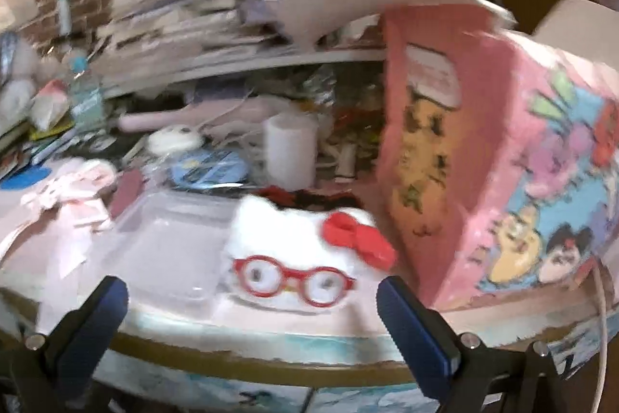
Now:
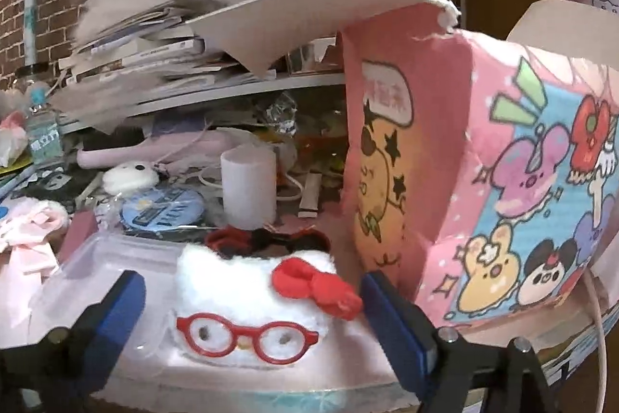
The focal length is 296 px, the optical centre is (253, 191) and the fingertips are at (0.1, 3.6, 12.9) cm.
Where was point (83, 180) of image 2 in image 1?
[127, 142]
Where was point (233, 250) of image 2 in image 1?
[282, 205]
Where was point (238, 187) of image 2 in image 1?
[280, 152]
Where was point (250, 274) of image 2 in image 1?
[301, 223]
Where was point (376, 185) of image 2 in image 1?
[418, 160]
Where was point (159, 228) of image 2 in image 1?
[206, 186]
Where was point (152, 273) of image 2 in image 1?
[202, 227]
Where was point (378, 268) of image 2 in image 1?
[416, 238]
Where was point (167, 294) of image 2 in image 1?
[218, 245]
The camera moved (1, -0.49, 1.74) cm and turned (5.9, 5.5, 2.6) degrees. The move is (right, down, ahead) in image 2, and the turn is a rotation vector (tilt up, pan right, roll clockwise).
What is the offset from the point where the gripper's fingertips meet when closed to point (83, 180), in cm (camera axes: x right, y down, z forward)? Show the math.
Match in image 1: (127, 142)
Lens distortion: too large to triangulate
Depth ≈ 26.0 cm
Right of the camera ≈ -16.9 cm
Down from the camera ≈ -1.1 cm
Offset = (right, down, depth) - fingertips = (-16.9, -1.1, 26.0) - (0.1, 3.6, 12.9) = (-17.0, -4.7, 13.1) cm
Would closing now pinch that exact spot? no
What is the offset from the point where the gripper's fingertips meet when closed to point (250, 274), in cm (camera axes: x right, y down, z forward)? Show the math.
Match in image 1: (301, 223)
Lens distortion: small
Corrected for the turn = (301, 223) rotated by (-5.9, -5.5, -2.6) degrees = (275, 252)
Disparity in x = 275 - 250 = 25 px
Pixels from centre = 275 - 253 = 22 px
Depth = (focal length · move right - pixels from centre · move ahead) / disparity = (296 · 1 - 22 · 1.74) / 25 = (296 - 38.28) / 25 = 257.72 / 25 = 10.3 cm
Right of the camera = (x - centre x) · depth / focal length = (250 - 253) · 10.3 / 296 = -0.1 cm
Down from the camera = (y - centre y) · depth / focal length = (274 - 191) · 10.3 / 296 = 2.9 cm
Offset = (right, down, depth) - fingertips = (-0.1, 2.9, 10.3) - (0.1, 3.6, 12.9) = (-0.2, -0.7, -2.6) cm
Would closing now pinch that exact spot? maybe
